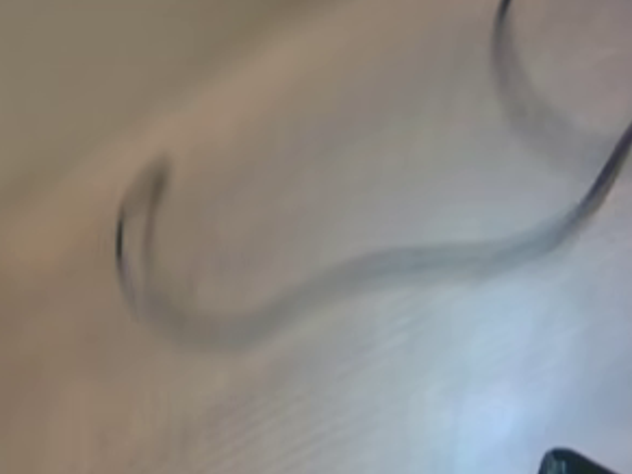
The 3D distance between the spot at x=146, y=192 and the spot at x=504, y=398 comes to 33 cm.
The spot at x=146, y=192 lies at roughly 61 cm from the camera.
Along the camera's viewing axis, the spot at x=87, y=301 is 60 cm out.
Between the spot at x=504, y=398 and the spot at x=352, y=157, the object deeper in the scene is the spot at x=352, y=157.
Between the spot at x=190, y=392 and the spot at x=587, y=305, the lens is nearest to the spot at x=587, y=305.
